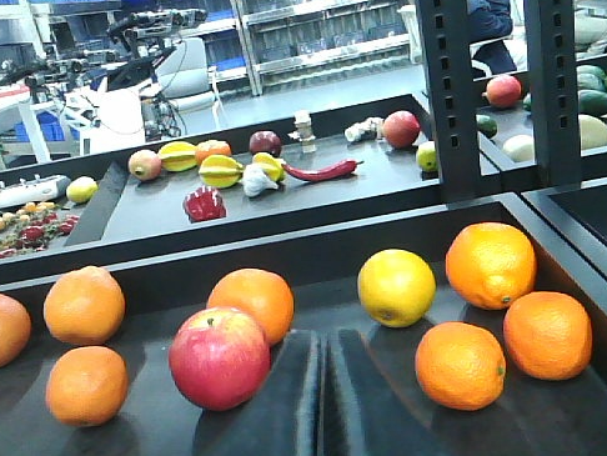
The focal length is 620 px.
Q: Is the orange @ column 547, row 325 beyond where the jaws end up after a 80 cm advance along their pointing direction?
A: No.
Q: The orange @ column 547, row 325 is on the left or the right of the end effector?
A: I'm going with right.
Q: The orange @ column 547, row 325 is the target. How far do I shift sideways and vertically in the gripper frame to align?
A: It's 19.5 cm right and 19.7 cm down.
